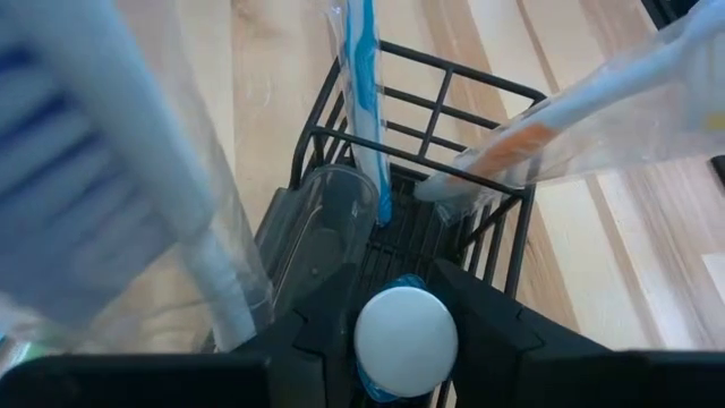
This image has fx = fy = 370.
Query: How far is the point at column 620, row 44 from the white-capped tube at column 404, row 338?
Result: 30.7 cm
Query: How far is the point at column 627, row 324 from me, looking through this camera?
Result: 19.8 cm
Query: Let me know the depth of the white-capped tube at column 404, row 338.
Result: 7.8 cm
Query: Please determine whether the point at column 448, row 203 is closer to the camera than the point at column 620, row 44. Yes or no?
Result: yes
Query: I'm checking: the point at column 391, row 254 further than 40 cm from the camera? Yes or no?
Result: no
Query: Using depth, how far is the point at column 391, row 254 from the point at column 531, row 326?
Result: 13.1 cm
